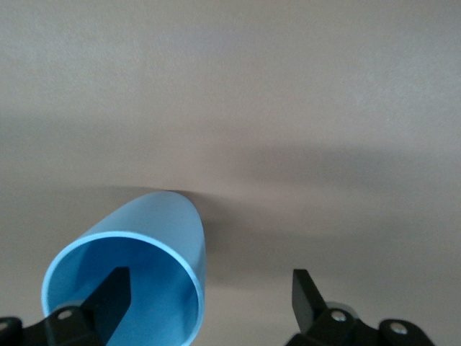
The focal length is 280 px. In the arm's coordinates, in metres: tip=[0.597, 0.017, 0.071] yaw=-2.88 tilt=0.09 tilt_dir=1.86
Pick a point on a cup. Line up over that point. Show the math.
Cup: at (164, 225)
Spot straight below the gripper: (218, 226)
Offset right in the image ≈ -0.025 m
Offset up in the image ≈ 0.036 m
Image right, in the arm's axes = (cos(yaw), sin(yaw)) = (cos(-2.88), sin(-2.88)) = (-0.966, -0.259)
Image up, in the arm's axes = (-sin(yaw), cos(yaw)) = (0.259, -0.966)
Move = offset right × image right + offset up × image up = -0.025 × (-0.966, -0.259) + 0.036 × (0.259, -0.966) = (0.033, -0.028) m
Target = tip + move = (0.597, 0.017) + (0.033, -0.028) = (0.630, -0.011) m
Distance to move = √(0.033² + (-0.028)²) = 0.043 m
Lined up already (within 0.02 m)? 0.043 ≥ 0.02, so no
